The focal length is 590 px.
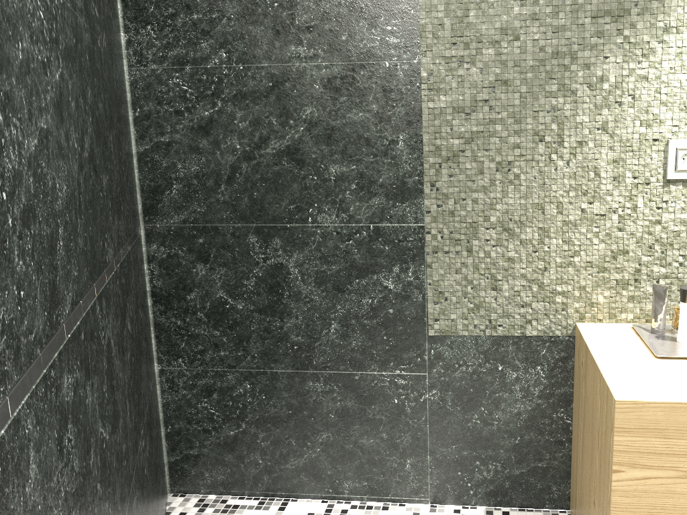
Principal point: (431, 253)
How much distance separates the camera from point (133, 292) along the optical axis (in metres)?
1.77

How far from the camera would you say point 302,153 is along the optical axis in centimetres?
204

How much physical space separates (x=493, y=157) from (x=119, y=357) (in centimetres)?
126

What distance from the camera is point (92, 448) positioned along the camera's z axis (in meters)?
1.04

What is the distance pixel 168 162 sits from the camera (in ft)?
6.85

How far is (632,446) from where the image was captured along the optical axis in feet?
4.74

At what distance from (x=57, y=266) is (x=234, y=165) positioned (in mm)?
1220

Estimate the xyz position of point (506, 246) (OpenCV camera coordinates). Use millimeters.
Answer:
(261, -23, 2028)

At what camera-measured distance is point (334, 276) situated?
211 cm

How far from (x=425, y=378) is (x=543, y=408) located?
0.44 meters

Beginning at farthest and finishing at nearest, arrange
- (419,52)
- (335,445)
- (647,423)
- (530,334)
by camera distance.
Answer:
(335,445), (530,334), (419,52), (647,423)

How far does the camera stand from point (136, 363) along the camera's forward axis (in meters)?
1.72

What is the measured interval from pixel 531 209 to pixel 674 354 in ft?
2.12

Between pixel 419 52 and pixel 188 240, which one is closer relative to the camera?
pixel 419 52

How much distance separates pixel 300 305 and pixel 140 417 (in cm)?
64

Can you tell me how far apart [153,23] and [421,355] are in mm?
1483

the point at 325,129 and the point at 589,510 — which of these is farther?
the point at 325,129

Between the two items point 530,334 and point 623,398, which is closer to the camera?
point 623,398

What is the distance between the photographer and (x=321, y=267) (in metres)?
2.11

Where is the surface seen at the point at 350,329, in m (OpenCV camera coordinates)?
(-0.30, 0.28, 2.14)

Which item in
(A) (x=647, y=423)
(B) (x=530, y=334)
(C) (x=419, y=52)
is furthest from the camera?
(B) (x=530, y=334)

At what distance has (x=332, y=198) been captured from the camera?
2.06 metres

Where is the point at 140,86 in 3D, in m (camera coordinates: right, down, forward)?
(-1.02, -0.58, 2.05)
